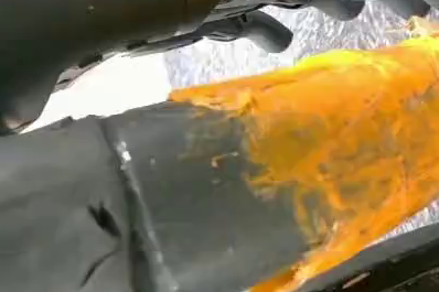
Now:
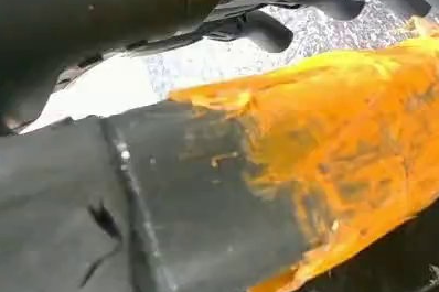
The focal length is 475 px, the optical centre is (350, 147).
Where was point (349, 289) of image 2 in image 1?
out of view
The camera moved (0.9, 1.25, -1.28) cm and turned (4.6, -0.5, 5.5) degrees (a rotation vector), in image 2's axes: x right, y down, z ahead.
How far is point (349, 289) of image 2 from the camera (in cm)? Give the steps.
Same point in image 1: out of view, so can't triangulate
Depth by eye ≈ 7.4 cm
